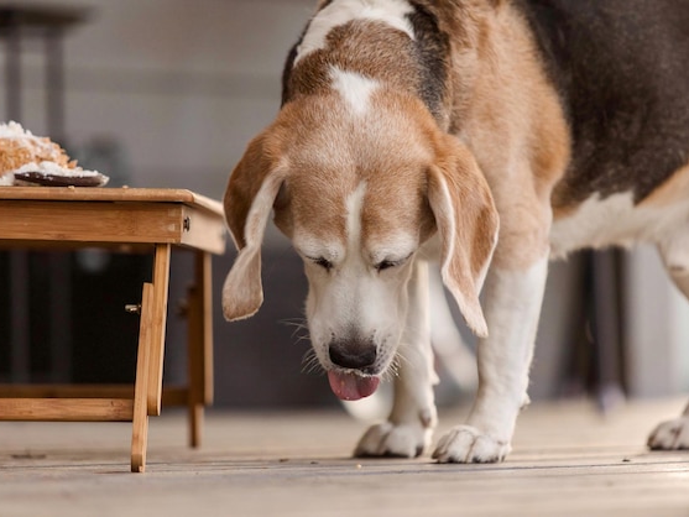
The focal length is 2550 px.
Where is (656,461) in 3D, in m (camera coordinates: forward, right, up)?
(4.86, 0.59, -0.39)

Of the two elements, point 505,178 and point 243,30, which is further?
point 243,30

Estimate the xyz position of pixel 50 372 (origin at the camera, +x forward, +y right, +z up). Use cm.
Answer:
(1021, -118, -46)

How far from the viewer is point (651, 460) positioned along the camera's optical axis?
4921mm

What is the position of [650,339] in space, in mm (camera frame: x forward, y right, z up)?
(11187, 1337, -355)

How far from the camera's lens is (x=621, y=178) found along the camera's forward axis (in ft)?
17.8

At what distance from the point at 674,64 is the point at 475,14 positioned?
669 mm

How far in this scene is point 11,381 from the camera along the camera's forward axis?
9.90 m

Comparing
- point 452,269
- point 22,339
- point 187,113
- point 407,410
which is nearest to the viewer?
point 452,269

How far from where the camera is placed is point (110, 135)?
11237 millimetres

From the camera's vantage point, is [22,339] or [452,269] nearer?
[452,269]

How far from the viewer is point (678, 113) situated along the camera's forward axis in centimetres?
546

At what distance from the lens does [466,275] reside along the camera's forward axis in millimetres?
4486

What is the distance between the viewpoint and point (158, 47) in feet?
37.5

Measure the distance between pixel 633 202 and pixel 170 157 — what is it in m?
6.03

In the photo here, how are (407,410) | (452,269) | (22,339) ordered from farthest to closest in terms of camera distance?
1. (22,339)
2. (407,410)
3. (452,269)

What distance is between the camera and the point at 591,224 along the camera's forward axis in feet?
18.0

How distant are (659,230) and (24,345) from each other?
4443 millimetres

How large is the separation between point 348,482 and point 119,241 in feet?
2.38

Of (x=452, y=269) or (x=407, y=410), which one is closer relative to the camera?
(x=452, y=269)

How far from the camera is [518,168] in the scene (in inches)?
191

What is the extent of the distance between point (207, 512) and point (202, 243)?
193 centimetres

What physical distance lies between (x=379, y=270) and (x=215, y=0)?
7.30m
